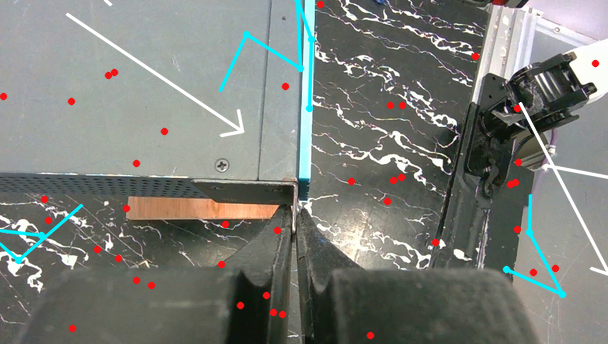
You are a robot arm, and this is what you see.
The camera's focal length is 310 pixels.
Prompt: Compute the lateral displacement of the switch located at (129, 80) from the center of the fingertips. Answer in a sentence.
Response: That's 2.7 inches to the left.

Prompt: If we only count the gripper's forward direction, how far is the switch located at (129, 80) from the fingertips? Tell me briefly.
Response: Around 1.2 inches forward.

